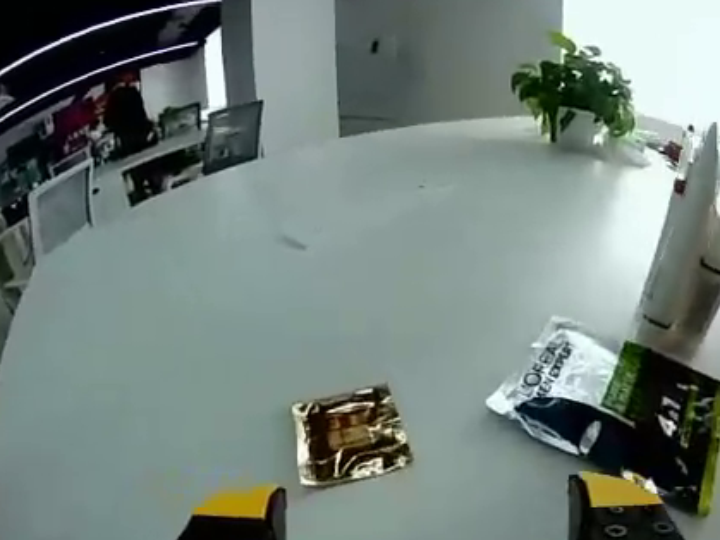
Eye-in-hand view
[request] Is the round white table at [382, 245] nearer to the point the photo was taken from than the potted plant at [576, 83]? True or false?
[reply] true
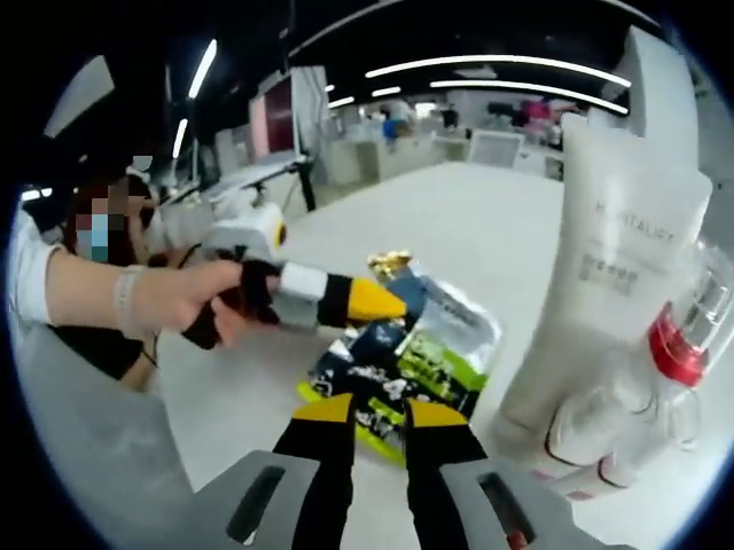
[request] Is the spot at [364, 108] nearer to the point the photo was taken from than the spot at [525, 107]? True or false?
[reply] false
